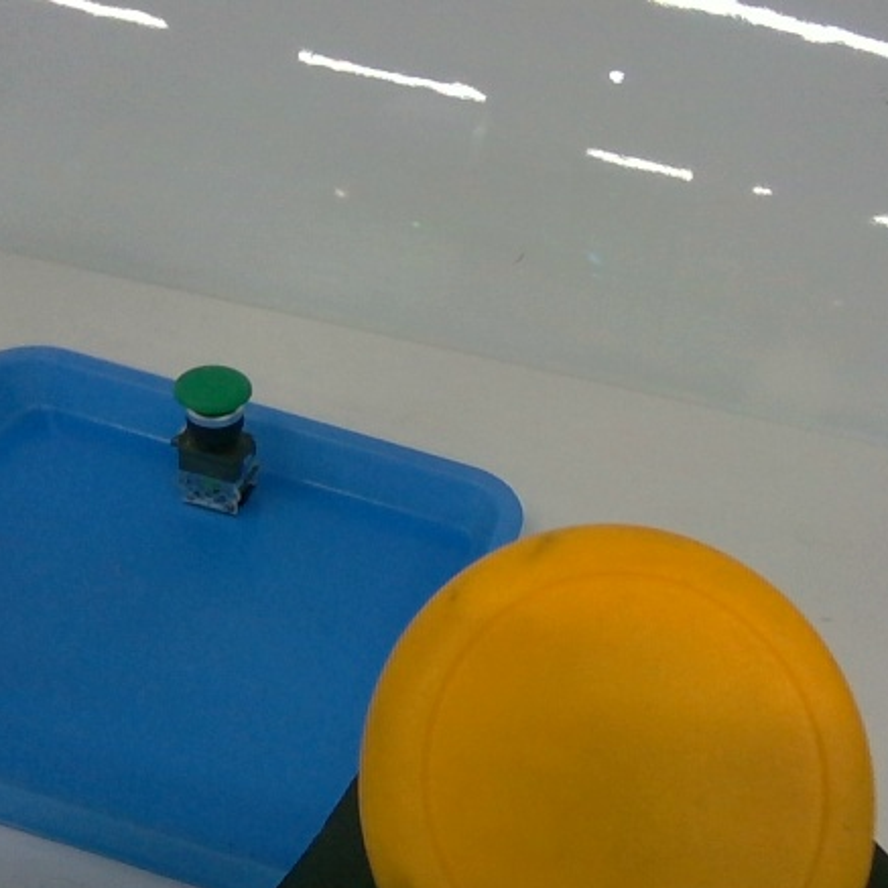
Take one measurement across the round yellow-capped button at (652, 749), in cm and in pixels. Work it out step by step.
Physical size ≈ 4.0 cm
Edge pixels: (362, 749), (868, 749)
Size in the image = 868 - 362 = 506 px
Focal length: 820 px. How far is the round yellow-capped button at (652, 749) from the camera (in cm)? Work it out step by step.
Distance from the camera = focal length × physical size / size in the image = 820 × 4.0 / 506 = 6.5 cm
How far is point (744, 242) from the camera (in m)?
0.585
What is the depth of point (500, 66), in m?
0.549
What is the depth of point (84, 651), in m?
0.362
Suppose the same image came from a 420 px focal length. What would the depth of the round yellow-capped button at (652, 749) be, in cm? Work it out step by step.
Distance from the camera = focal length × physical size / size in the image = 420 × 4.0 / 506 = 3.3 cm
